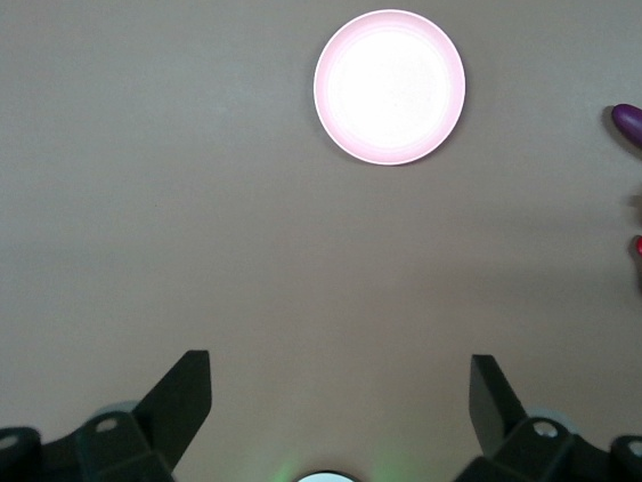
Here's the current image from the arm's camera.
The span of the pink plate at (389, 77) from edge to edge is 19.7 cm.
